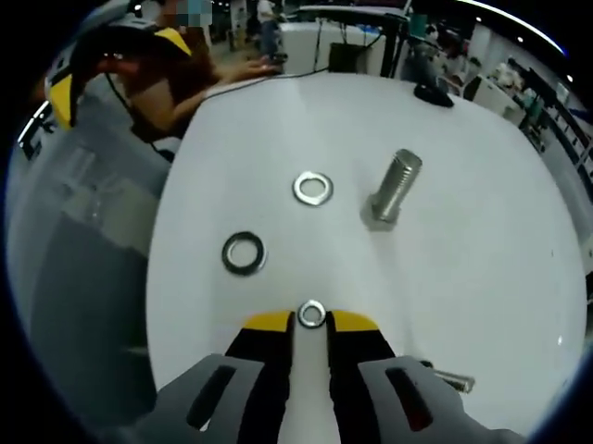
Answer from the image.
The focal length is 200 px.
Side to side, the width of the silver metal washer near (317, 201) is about 3.5 cm.
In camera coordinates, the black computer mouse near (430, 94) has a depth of 26.9 cm.
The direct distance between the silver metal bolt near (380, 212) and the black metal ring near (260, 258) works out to 9.6 cm.
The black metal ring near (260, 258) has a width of 3.5 cm.
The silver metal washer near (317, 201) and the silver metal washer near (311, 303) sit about 8.4 cm from each other.
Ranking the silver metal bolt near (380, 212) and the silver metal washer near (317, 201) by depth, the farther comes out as the silver metal washer.
